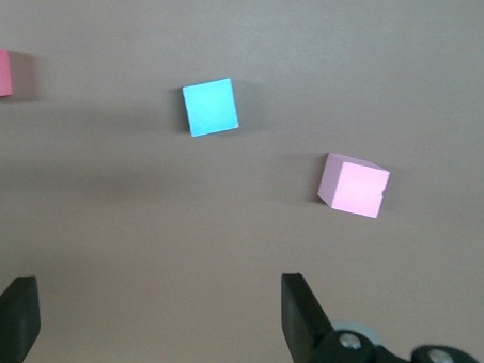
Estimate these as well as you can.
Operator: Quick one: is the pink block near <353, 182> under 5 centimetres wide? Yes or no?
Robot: No
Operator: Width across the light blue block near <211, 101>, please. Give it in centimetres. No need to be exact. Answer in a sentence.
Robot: To grasp the light blue block near <211, 101>, the gripper must open about 6 centimetres.
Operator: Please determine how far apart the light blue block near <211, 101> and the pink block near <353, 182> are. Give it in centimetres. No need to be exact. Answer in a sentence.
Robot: The direct distance between the light blue block near <211, 101> and the pink block near <353, 182> works out to 20 centimetres.
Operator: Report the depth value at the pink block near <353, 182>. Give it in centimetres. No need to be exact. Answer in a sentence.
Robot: The range from the camera to the pink block near <353, 182> is 51 centimetres.
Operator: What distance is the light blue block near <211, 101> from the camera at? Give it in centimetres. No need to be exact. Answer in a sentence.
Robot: The light blue block near <211, 101> has a depth from the camera of 50 centimetres.
